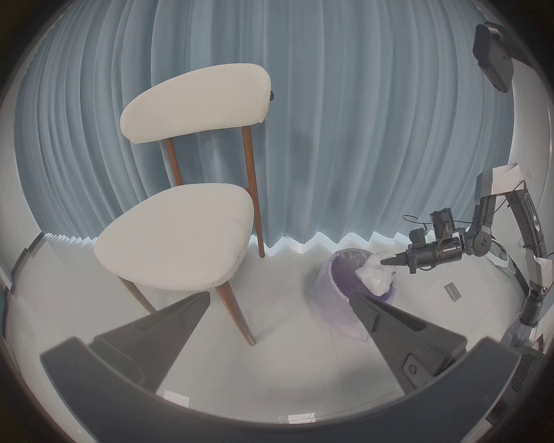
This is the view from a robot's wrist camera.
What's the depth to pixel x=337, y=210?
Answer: Around 77.1 cm.
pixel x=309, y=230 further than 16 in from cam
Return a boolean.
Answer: True
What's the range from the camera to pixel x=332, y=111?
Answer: About 48.9 cm.
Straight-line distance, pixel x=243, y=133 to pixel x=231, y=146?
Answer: Close to 12.3 cm.
